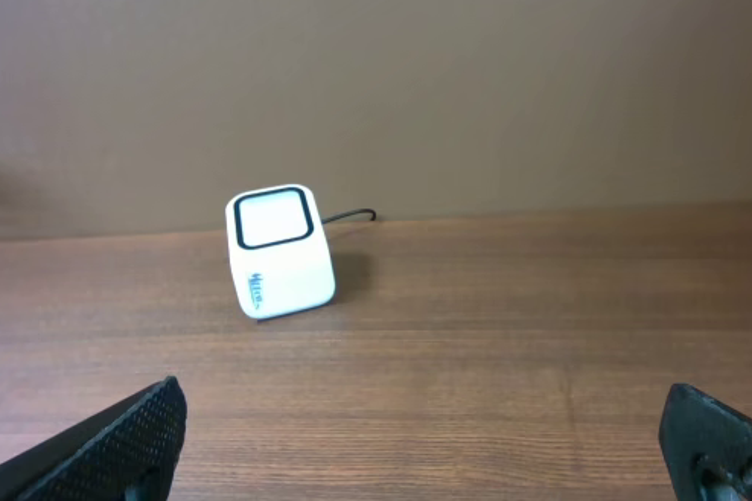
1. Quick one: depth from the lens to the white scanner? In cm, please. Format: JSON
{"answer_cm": 44.8}
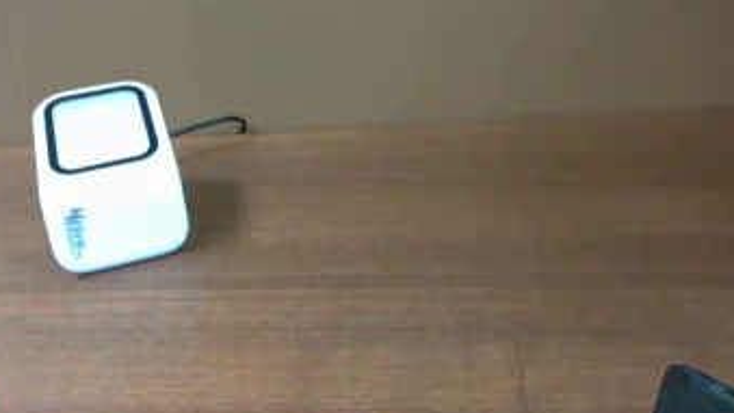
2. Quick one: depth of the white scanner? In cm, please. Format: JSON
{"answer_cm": 44.8}
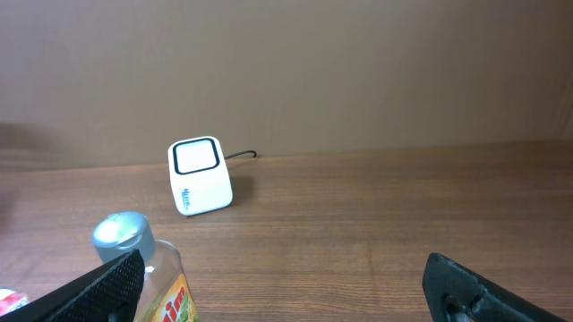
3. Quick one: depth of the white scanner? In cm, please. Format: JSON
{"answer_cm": 44.9}
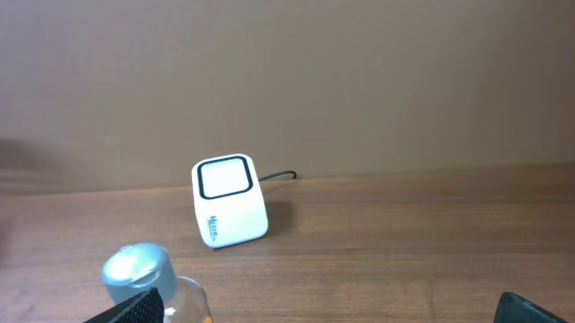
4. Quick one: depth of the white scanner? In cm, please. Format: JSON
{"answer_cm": 44.9}
